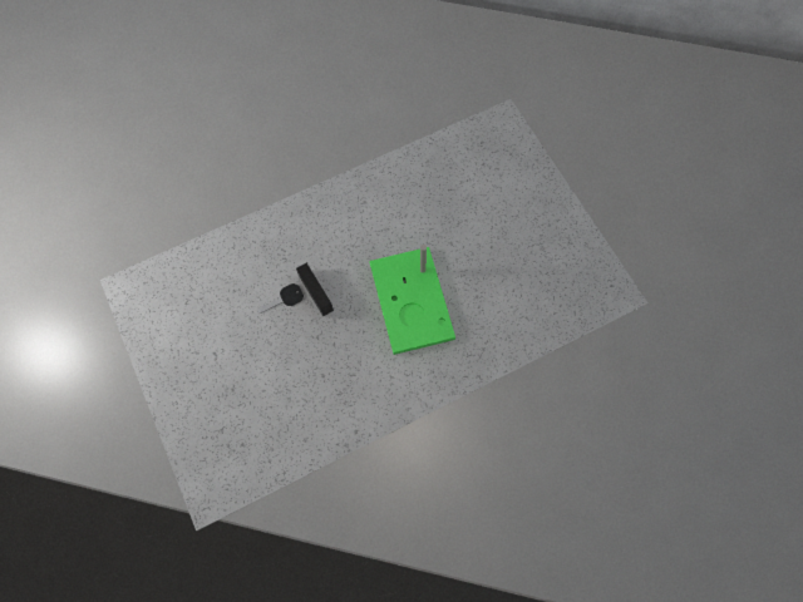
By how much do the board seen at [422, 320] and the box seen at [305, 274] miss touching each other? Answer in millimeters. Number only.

59

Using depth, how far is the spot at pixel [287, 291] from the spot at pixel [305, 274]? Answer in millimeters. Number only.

38

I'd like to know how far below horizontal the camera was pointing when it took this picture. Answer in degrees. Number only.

69

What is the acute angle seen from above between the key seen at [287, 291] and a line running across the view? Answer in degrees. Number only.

28

